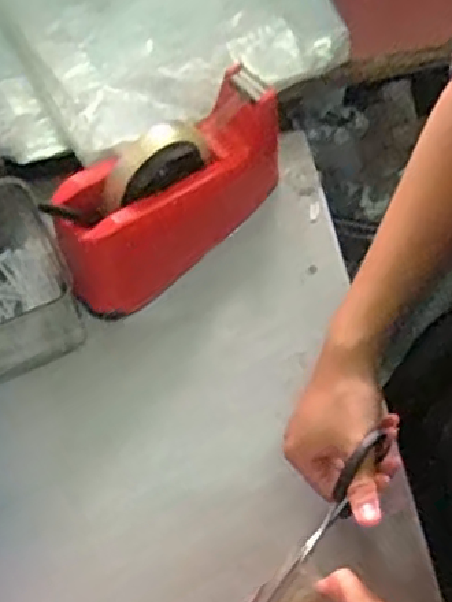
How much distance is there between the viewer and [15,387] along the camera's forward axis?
1.968 feet

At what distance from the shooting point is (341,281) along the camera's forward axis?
647 mm

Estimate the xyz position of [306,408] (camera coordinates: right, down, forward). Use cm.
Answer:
(5.2, 7.1, 49.6)

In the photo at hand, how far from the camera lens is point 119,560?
528 mm

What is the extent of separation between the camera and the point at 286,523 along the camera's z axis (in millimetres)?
544

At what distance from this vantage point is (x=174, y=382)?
1.980ft

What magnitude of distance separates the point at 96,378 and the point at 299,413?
0.183m

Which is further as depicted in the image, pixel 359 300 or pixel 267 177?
pixel 267 177

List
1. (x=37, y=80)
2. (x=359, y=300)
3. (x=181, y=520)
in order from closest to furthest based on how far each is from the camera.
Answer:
(x=359, y=300), (x=181, y=520), (x=37, y=80)

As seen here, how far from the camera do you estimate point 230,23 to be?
70.5cm

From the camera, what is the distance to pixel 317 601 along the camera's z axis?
18.23 inches

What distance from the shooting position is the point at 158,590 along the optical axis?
0.521 metres

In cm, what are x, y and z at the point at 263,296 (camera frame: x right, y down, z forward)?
(3.1, -0.1, 64.9)

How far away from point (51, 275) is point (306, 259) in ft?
0.704

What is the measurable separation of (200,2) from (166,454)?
0.398m

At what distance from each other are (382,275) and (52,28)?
1.284 feet

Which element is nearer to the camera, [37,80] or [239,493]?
[239,493]

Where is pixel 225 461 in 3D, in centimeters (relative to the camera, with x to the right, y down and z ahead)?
(0.0, 12.3, 56.8)

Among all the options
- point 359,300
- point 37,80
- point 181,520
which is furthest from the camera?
point 37,80

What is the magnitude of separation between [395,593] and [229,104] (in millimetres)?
382

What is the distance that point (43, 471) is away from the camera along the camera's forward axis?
56.8 centimetres

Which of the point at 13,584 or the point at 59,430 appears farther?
the point at 59,430

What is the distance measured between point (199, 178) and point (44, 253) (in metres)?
0.148
